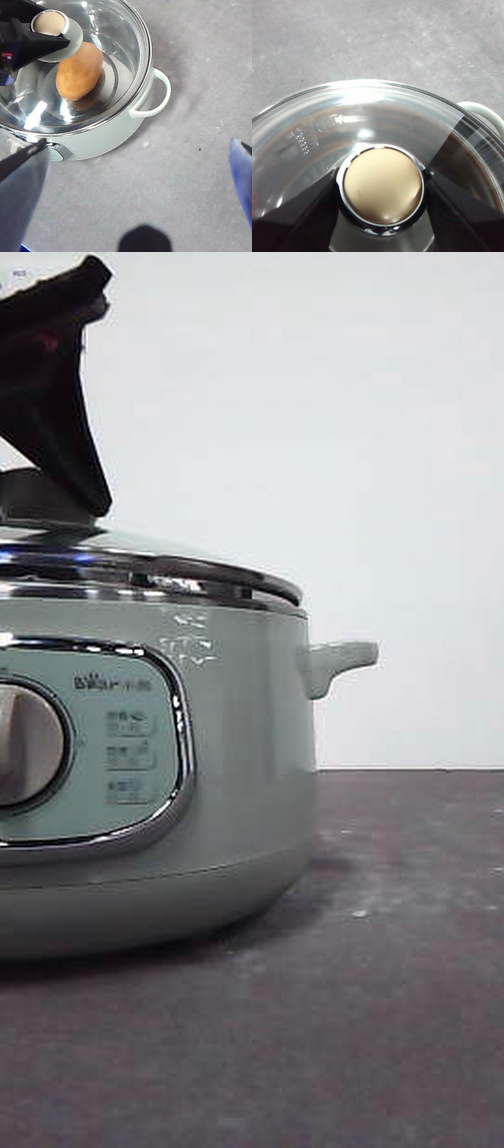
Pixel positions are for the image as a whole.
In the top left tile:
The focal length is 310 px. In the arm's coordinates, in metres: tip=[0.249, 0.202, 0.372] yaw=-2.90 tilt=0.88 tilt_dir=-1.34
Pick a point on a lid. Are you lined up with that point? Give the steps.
Lid: pixel (100, 26)
Spot straight below the gripper: (132, 226)
Offset right in the image: about -0.055 m
Offset up in the image: about 0.271 m
Image right, in the arm's axes = (cos(yaw), sin(yaw)) = (cos(-2.90), sin(-2.90)) = (-0.971, -0.239)
Image up, in the arm's axes = (-sin(yaw), cos(yaw)) = (0.239, -0.971)
Move = offset right * image right + offset up * image up = -0.055 * (-0.971, -0.239) + 0.271 * (0.239, -0.971) = (0.118, -0.250) m
Target = tip + move = (0.249, 0.202) + (0.118, -0.250) = (0.367, -0.048) m
Length of the move = sqrt(0.118^2 + (-0.250)^2) = 0.276 m
Lined up (within 0.02 m)? 0.276 >= 0.02, so no
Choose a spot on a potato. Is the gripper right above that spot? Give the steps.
Potato: pixel (79, 70)
Spot straight below the gripper: (132, 226)
Offset right in the image: about -0.079 m
Offset up in the image: about 0.190 m
Image right, in the arm's axes = (cos(yaw), sin(yaw)) = (cos(-2.90), sin(-2.90)) = (-0.971, -0.239)
Image up, in the arm's axes = (-sin(yaw), cos(yaw)) = (0.239, -0.971)
Move = offset right * image right + offset up * image up = -0.079 * (-0.971, -0.239) + 0.190 * (0.239, -0.971) = (0.122, -0.166) m
Target = tip + move = (0.249, 0.202) + (0.122, -0.166) = (0.371, 0.036) m
Length of the move = sqrt(0.122^2 + (-0.166)^2) = 0.206 m
Lined up (within 0.02 m)? 0.206 >= 0.02, so no
